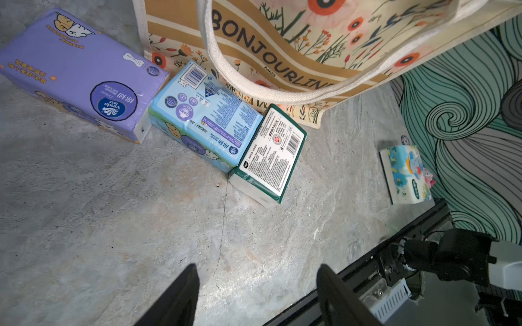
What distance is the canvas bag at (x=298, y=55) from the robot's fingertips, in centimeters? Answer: Roughly 23.1 centimeters.
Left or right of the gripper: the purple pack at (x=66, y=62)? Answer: Left.
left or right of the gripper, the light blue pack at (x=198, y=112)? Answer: Left.
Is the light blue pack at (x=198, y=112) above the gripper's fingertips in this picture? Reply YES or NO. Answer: YES.
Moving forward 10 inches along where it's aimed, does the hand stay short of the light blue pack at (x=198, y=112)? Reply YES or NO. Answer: NO.
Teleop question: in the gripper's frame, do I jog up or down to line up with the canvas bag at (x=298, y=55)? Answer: Up.
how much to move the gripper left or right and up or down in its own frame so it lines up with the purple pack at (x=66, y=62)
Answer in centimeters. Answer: Left: 21.8 centimeters / up: 9.3 centimeters.
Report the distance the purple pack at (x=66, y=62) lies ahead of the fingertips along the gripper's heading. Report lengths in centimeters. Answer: Roughly 17.4 centimeters.
